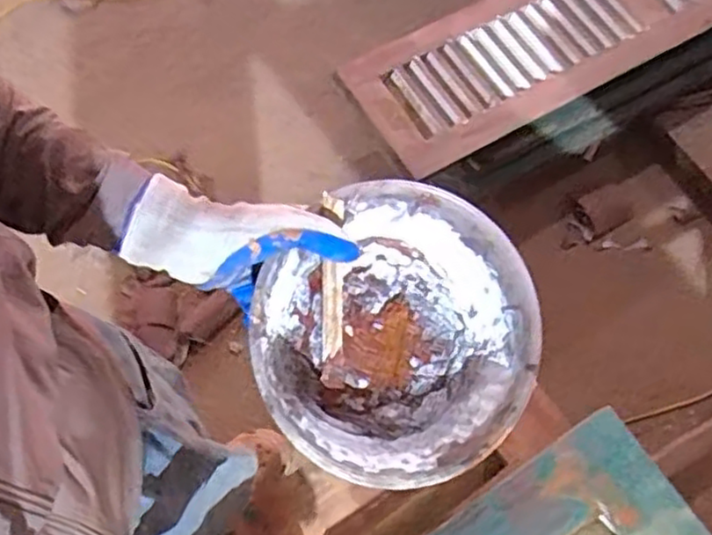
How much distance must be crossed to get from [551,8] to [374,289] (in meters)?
1.039

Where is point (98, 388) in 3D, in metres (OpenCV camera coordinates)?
(-0.168, 0.079, 0.461)

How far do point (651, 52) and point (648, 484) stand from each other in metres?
1.047

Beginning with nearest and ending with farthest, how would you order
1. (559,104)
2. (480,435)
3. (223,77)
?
1. (480,435)
2. (559,104)
3. (223,77)

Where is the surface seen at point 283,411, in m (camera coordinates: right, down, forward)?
(-0.050, 0.099, 0.489)

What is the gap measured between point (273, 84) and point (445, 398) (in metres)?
1.205

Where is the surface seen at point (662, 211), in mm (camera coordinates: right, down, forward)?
(644, -117, 1489)

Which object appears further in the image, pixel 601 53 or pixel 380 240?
pixel 601 53

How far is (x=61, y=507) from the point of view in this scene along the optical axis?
1.277 ft

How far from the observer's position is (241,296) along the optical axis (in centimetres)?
54.3

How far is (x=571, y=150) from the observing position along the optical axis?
4.722ft

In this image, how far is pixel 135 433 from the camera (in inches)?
19.24

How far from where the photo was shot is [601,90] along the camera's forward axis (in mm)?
1348

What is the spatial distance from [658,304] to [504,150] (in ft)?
1.457

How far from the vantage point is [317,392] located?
1.792ft

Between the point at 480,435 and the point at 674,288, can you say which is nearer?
the point at 480,435

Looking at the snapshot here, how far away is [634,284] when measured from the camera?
1.423 meters

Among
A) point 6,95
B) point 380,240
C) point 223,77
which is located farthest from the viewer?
point 223,77

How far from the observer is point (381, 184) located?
1.696 ft

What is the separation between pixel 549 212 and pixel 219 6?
94.5 cm

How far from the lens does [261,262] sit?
0.485 m

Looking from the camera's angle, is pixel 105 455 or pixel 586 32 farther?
pixel 586 32

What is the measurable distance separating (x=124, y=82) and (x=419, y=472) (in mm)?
1380
